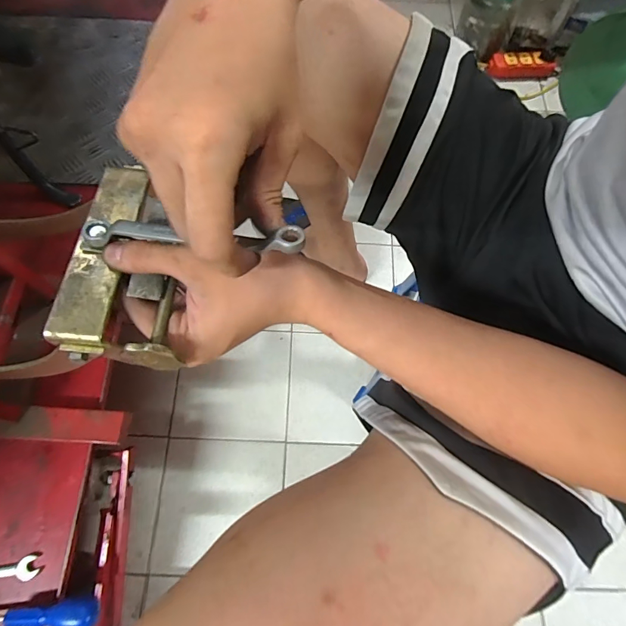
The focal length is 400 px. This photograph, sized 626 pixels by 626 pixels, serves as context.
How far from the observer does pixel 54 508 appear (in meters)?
0.47

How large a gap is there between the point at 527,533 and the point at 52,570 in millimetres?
490

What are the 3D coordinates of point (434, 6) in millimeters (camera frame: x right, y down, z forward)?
(336, -846, 1090)

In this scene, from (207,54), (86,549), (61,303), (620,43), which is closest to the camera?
(207,54)

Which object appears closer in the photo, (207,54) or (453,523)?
(207,54)

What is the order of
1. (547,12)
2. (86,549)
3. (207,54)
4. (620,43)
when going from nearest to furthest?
(207,54) < (86,549) < (620,43) < (547,12)

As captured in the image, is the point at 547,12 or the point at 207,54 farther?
the point at 547,12

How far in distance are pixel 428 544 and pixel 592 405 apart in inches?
5.03

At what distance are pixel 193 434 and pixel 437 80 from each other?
0.61 metres

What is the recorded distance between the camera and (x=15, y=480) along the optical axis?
1.562 feet

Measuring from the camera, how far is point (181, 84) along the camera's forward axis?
15.2 centimetres

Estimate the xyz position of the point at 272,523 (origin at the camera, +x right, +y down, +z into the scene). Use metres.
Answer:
(-0.023, 0.122, 0.231)

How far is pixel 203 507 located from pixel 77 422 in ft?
0.83

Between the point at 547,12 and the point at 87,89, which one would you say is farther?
the point at 547,12

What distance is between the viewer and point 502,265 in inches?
14.01

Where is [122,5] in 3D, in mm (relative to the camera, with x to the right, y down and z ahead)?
(-388, -626, 801)

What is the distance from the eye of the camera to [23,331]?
0.49 m

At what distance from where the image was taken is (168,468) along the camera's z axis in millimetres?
644

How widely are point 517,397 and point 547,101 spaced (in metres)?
1.05

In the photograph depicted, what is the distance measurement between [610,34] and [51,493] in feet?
4.00

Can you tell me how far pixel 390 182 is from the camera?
0.42 m

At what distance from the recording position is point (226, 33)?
0.16 meters

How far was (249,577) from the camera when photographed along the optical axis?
0.659 feet
